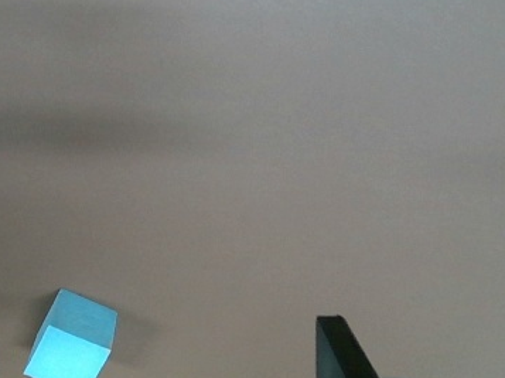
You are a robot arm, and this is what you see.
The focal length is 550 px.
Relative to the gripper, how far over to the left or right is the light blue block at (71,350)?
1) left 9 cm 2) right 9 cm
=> 1
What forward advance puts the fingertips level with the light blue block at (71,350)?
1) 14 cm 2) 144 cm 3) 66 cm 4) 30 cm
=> 4
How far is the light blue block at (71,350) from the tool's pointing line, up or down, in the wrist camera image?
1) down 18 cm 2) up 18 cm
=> 1
